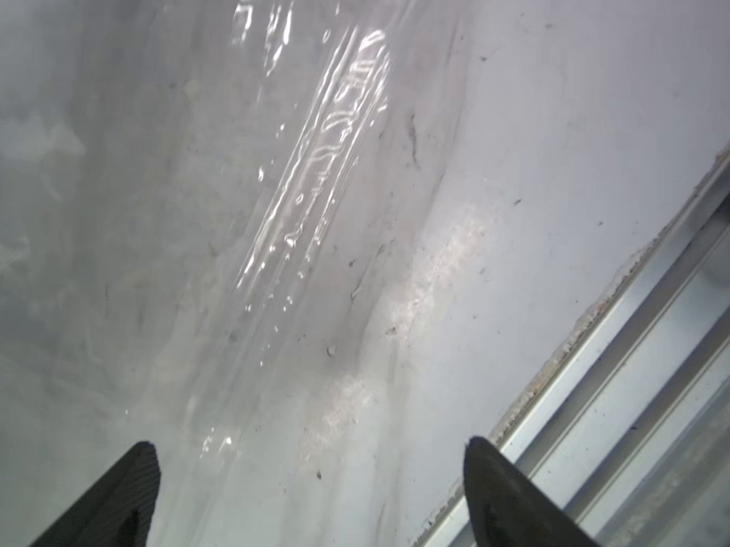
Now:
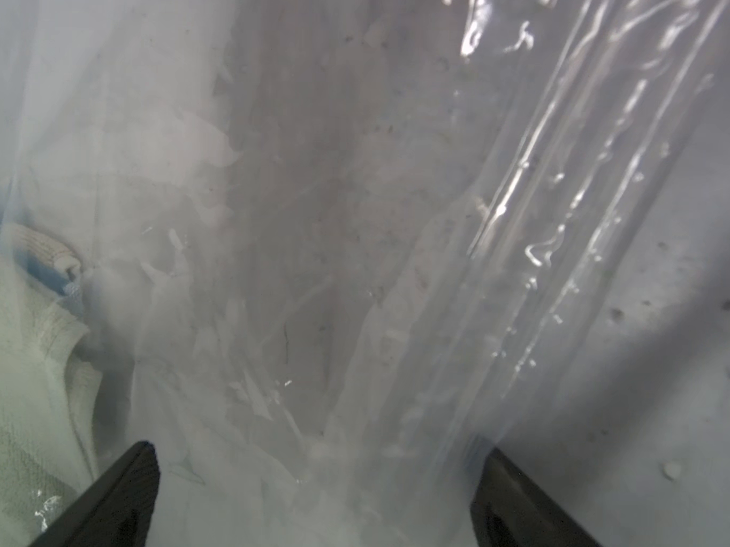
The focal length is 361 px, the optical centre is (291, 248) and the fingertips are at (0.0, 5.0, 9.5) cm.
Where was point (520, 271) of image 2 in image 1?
[282, 249]
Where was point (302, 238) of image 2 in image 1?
[133, 225]
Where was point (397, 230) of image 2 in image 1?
[206, 220]
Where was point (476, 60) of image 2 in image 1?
[249, 122]
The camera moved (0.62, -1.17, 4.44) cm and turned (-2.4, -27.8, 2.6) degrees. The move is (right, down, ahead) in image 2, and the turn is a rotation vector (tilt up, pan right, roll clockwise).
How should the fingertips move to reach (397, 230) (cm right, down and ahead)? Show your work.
In image 1: (206, 220)
Lens distortion: small, but non-square pixels can throw off triangulation
Depth: about 9.1 cm
Right of the camera = (x - centre x) * depth / focal length = (397 - 291) * 9.1 / 361 = 2.7 cm
Down from the camera = (y - centre y) * depth / focal length = (230 - 248) * 9.1 / 361 = -0.5 cm
From the fingertips = (right, down, depth) - fingertips = (2.7, -0.5, 9.1) - (0.0, 5.0, 9.5) = (2.7, -5.5, -0.4) cm
Is that point where the fingertips would close? no
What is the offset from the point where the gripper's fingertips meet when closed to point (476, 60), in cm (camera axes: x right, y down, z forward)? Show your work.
In image 1: (249, 122)
Lens distortion: small
With the camera's turn undone = (249, 122) rotated by (2.4, 27.8, -2.6) degrees = (425, 94)
Shift in x = 425 - 476 = -51 px
Pixels from centre = 425 - 291 = 134 px
Depth = (focal length * move right - pixels from centre * move ahead) / shift = (361 * 0.62 - 134 * 4.44) / (-51) = (223.82 - 594.96) / (-51) = -371.14 / (-51) = 7.3 cm
Right of the camera: about 3.7 cm
Down from the camera: about -3.6 cm
From the fingertips = (right, down, depth) - fingertips = (3.7, -3.6, 7.3) - (0.0, 5.0, 9.5) = (3.7, -8.6, -2.2) cm
Is that point where the fingertips would close? no
